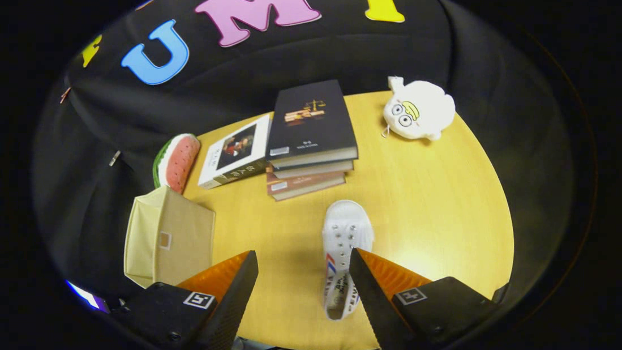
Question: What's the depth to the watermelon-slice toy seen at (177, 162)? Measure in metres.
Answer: It's 0.522 m away.

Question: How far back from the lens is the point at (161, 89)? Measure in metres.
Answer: Around 0.525 m.

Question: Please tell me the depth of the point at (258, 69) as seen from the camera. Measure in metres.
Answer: I'd estimate 0.558 m.

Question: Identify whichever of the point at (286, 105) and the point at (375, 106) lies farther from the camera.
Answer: The point at (375, 106) is the more distant one.

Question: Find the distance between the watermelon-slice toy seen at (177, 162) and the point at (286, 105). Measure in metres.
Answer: Roughly 0.436 m in a straight line.

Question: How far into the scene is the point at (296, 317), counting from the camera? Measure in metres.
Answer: Looks like 0.247 m.

